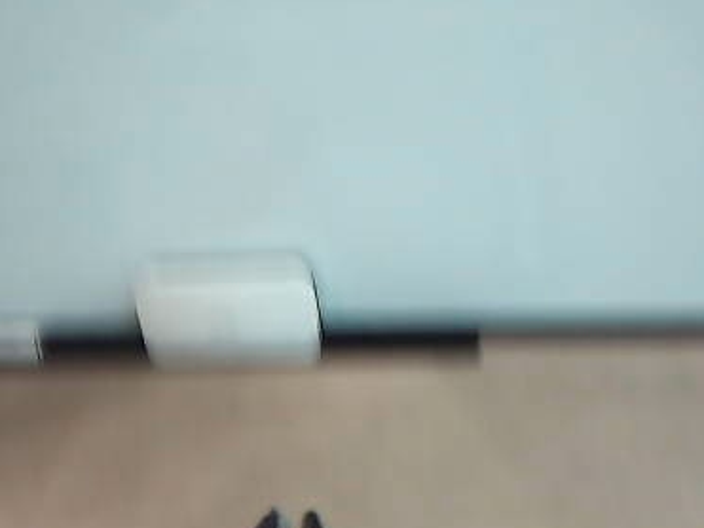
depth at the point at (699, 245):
54 centimetres
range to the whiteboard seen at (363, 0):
51 centimetres
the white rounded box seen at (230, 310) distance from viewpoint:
60 centimetres
